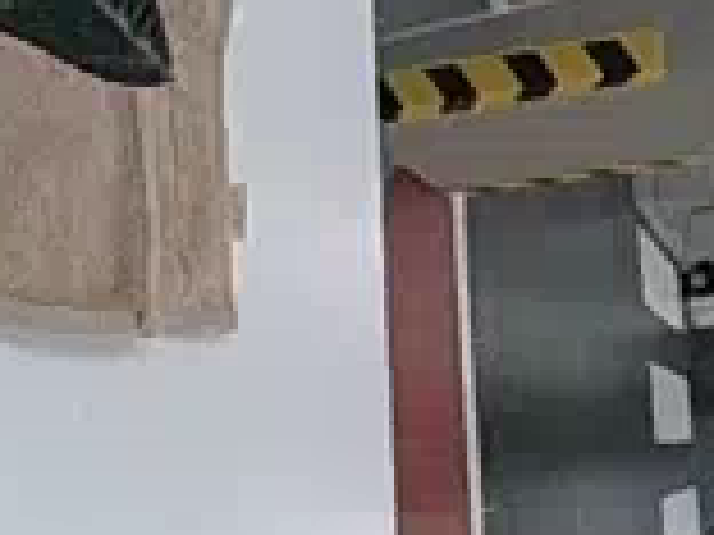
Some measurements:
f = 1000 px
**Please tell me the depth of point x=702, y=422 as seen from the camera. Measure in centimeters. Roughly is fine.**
About 871 cm.

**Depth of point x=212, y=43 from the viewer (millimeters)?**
The depth is 449 mm.

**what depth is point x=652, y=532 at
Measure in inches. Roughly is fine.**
Point x=652, y=532 sits about 227 in away.

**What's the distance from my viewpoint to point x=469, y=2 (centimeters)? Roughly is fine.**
Approximately 229 cm.

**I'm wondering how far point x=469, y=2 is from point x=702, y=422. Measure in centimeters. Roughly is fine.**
Around 733 cm.

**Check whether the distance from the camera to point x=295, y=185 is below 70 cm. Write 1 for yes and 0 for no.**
1

